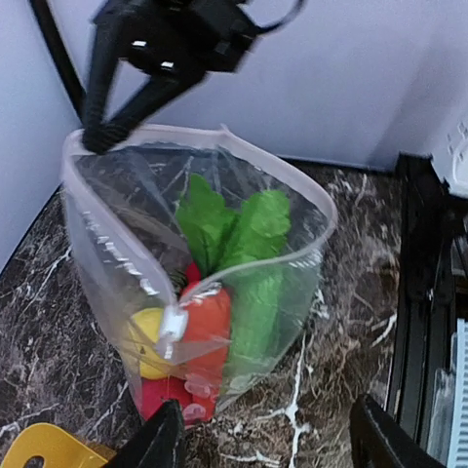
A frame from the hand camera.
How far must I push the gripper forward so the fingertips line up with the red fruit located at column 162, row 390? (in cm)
The axial distance from the jaws to the red fruit located at column 162, row 390 is 14.4 cm.
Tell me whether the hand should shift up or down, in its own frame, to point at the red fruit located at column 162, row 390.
For pointing at the red fruit located at column 162, row 390, the required vertical shift in the gripper frame is down.
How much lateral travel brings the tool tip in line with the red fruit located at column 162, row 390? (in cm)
Centering the tool tip on the red fruit located at column 162, row 390 calls for a sideways translation of 10.0 cm to the left.
